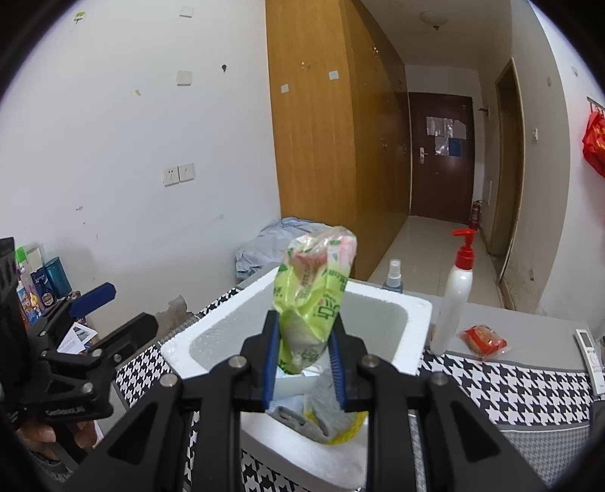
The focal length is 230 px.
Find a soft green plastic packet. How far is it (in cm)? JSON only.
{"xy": [314, 299], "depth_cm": 10.6}
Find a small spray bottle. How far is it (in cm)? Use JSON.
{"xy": [393, 276], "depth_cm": 34.2}
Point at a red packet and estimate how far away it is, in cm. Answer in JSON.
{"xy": [484, 341], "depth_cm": 27.6}
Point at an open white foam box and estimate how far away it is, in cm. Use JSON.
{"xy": [416, 307], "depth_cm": 18.6}
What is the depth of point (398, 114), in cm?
215.8
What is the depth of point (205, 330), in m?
0.180
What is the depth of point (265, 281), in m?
0.249
